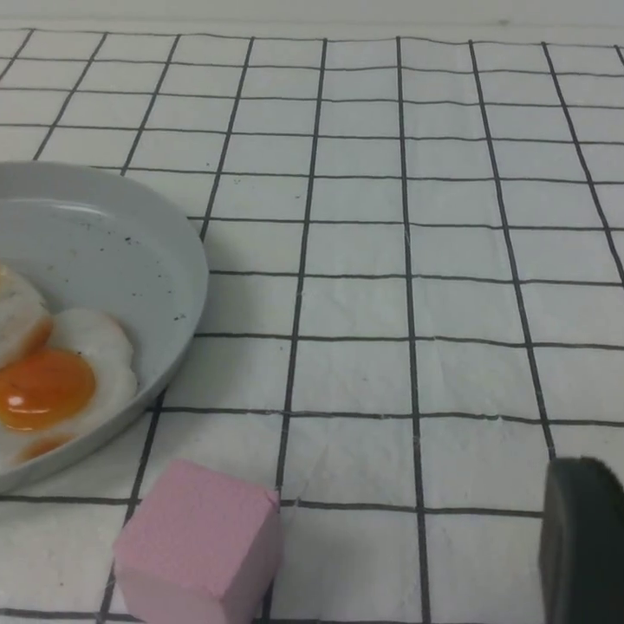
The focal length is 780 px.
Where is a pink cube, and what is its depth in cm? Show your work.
Location: (199, 542)
Edges: (123, 528), (273, 576)
Size in the image = √((273 - 123)² + (576 - 528)²) = 157 px
Real size ≈ 4.6 cm
Distance from the camera = focal length × real size / size in the image = 780 × 4.6 / 157 = 22.9 cm
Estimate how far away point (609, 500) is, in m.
0.092
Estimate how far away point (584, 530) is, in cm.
8.7
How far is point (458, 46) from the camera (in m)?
0.511
